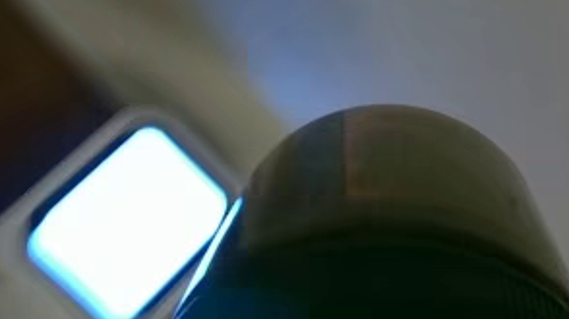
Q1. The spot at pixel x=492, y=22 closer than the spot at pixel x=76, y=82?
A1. yep

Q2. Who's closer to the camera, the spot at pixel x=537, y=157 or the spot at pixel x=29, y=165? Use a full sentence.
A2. Of the two, the spot at pixel x=537, y=157 and the spot at pixel x=29, y=165, the one nearest the camera is the spot at pixel x=537, y=157.

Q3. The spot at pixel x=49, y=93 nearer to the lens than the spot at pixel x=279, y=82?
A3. nope

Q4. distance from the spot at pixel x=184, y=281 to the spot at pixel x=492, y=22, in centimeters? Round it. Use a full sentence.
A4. As the crow flies, the spot at pixel x=184, y=281 to the spot at pixel x=492, y=22 is 19 centimeters.

